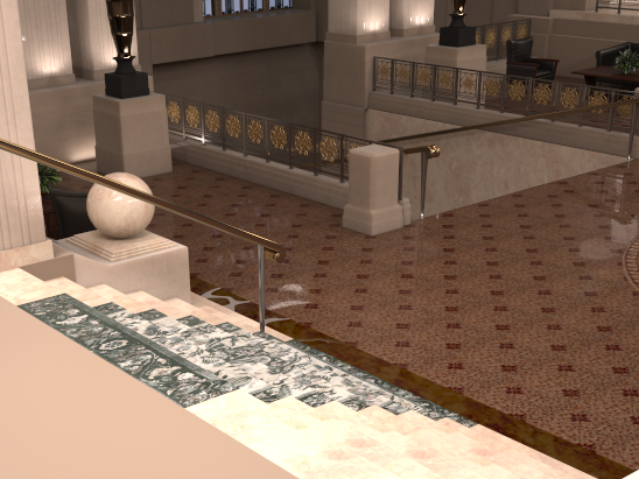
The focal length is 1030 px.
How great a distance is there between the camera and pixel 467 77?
15587mm

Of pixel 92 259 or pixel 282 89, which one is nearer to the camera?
pixel 92 259

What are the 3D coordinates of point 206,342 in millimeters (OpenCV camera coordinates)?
(-684, 620, 6213)

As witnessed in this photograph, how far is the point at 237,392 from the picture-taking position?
4.95 metres

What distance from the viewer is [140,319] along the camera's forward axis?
20.4 ft

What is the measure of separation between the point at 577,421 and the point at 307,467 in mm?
3029

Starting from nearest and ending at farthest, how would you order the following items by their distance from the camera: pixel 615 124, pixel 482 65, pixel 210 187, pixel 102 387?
pixel 102 387 < pixel 210 187 < pixel 615 124 < pixel 482 65

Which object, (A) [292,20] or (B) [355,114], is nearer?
(B) [355,114]

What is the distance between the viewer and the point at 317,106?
2616 centimetres

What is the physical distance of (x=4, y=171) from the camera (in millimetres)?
6590

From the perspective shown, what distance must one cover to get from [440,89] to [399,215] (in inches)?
223

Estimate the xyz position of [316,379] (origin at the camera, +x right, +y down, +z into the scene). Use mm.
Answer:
(-15, 817, 5992)

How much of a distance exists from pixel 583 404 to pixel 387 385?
1.32 m

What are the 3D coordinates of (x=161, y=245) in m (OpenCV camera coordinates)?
(-1.17, 0.04, 7.60)

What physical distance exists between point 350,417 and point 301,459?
97 cm

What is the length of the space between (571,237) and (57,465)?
23.9ft

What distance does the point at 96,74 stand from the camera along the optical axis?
1406 centimetres

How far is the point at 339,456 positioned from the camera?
4346 mm

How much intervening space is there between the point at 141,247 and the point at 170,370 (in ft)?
8.07

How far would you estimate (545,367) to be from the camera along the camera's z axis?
7530mm

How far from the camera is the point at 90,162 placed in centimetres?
1381

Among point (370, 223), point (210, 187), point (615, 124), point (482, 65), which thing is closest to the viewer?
point (370, 223)

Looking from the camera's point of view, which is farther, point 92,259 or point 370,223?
point 370,223
